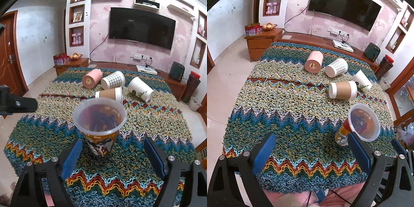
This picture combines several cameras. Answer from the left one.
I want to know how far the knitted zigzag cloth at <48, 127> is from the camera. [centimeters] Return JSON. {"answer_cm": 27.6}
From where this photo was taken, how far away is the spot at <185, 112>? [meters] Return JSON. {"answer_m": 1.218}
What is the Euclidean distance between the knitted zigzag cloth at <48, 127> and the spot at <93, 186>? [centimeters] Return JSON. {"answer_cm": 22.2}
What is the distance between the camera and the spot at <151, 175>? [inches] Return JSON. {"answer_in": 6.2}
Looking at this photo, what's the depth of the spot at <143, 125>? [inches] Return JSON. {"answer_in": 10.7}
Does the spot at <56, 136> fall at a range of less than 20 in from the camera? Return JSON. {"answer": true}
